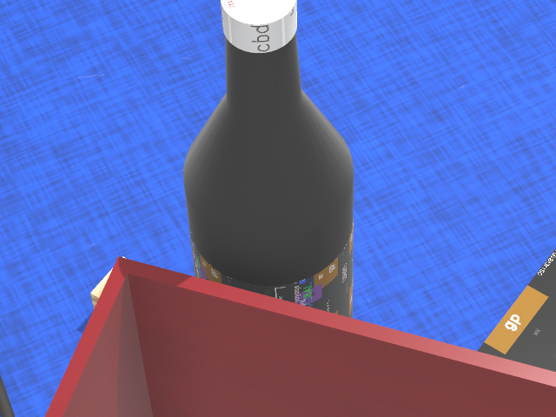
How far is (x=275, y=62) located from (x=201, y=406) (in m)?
0.218

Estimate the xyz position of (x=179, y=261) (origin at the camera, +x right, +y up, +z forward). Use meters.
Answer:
(-0.055, -0.030, 0.997)

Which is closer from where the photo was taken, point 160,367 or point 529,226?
point 160,367

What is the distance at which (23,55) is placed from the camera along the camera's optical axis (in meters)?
1.088

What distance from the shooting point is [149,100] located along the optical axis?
1.064 meters

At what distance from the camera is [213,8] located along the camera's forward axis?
1105mm

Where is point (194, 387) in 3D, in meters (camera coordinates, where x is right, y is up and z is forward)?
(-0.040, -0.086, 0.856)

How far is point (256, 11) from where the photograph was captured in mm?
701

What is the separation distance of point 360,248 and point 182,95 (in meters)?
0.152

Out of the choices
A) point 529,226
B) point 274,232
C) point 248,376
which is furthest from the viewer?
point 529,226

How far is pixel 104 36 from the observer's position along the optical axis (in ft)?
3.592

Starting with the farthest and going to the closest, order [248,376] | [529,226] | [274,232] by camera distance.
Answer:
[529,226] > [248,376] > [274,232]

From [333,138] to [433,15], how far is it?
0.333 metres

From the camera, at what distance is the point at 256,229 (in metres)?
0.775

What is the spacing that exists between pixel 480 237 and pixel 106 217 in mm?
211

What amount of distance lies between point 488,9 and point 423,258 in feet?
0.618

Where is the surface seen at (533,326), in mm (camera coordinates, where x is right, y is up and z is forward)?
(135, -62, 945)

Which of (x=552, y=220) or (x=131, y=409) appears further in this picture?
(x=552, y=220)

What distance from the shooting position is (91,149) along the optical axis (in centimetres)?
104.4

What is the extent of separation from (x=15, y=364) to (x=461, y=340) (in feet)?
0.787

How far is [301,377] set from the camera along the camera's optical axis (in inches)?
32.04

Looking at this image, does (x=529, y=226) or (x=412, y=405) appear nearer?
(x=412, y=405)

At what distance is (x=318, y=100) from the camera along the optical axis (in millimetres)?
1061
